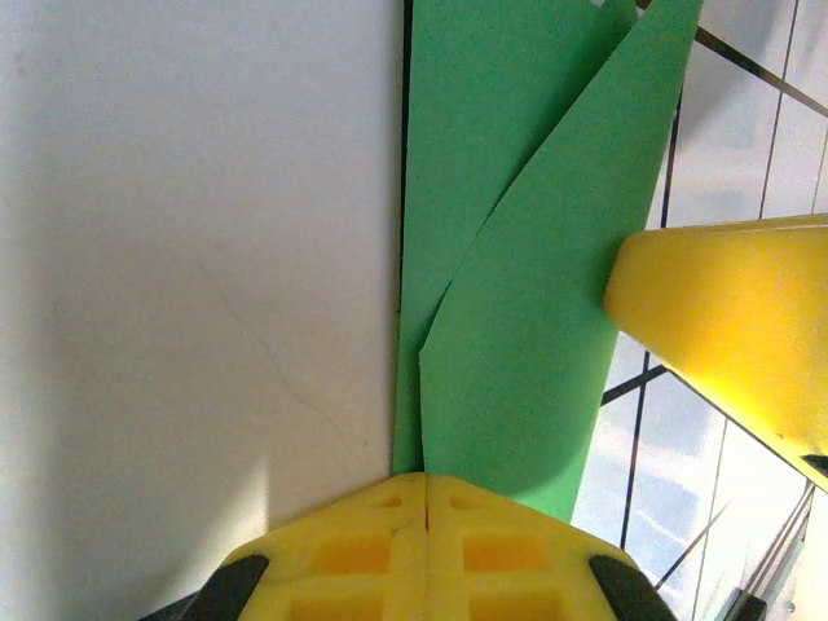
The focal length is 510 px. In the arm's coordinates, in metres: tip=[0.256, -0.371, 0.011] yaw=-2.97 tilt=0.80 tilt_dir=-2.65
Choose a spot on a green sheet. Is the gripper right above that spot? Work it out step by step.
Green sheet: at (501, 296)
Spot straight below the gripper: (413, 496)
Error right in the picture ≈ 0.015 m
Error up in the picture ≈ 0.036 m
Picture right, in the arm's axes = (cos(yaw), sin(yaw)) = (cos(-2.97), sin(-2.97)) = (-0.985, -0.171)
Picture up, in the arm's axes = (-sin(yaw), cos(yaw)) = (0.171, -0.985)
Move = error right × picture right + error up × picture up = 0.015 × (-0.985, -0.171) + 0.036 × (0.171, -0.985) = (-0.009, -0.038) m
New position = tip + move = (0.256, -0.371) + (-0.009, -0.038) = (0.247, -0.409) m
Distance to move = √((-0.009)² + (-0.038)²) = 0.039 m
Lined up (within 0.02 m)? 0.039 ≥ 0.02, so no
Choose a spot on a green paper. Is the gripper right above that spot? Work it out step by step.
Green paper: at (515, 355)
Spot straight below the gripper: (413, 496)
Error right in the picture ≈ 0.019 m
Error up in the picture ≈ 0.025 m
Picture right, in the arm's axes = (cos(yaw), sin(yaw)) = (cos(-2.97), sin(-2.97)) = (-0.985, -0.171)
Picture up, in the arm's axes = (-sin(yaw), cos(yaw)) = (0.171, -0.985)
Move = error right × picture right + error up × picture up = 0.019 × (-0.985, -0.171) + 0.025 × (0.171, -0.985) = (-0.014, -0.028) m
New position = tip + move = (0.256, -0.371) + (-0.014, -0.028) = (0.242, -0.399) m
Distance to move = √((-0.014)² + (-0.028)²) = 0.031 m
Lined up (within 0.02 m)? 0.031 ≥ 0.02, so no
